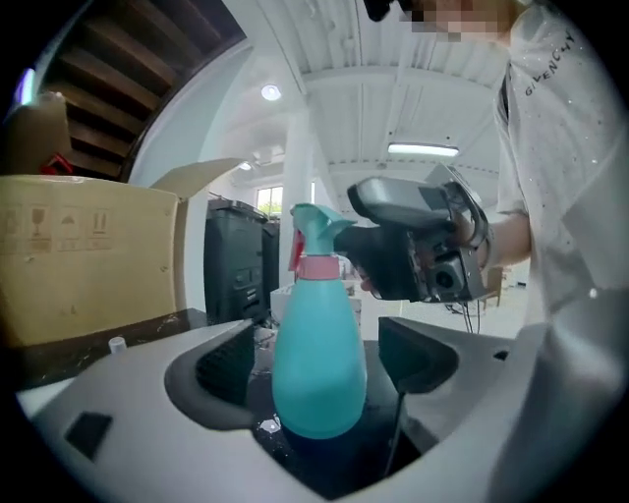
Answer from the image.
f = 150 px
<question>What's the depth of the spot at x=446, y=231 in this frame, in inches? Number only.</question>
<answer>4.5</answer>
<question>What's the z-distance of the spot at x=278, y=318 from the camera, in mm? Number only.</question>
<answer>709</answer>
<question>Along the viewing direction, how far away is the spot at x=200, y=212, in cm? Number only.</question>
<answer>53.5</answer>
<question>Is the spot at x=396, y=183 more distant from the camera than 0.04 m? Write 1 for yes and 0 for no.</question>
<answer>1</answer>
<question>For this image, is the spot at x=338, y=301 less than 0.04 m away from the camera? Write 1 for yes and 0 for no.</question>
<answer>0</answer>
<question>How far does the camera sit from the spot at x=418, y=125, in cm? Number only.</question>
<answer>153.5</answer>
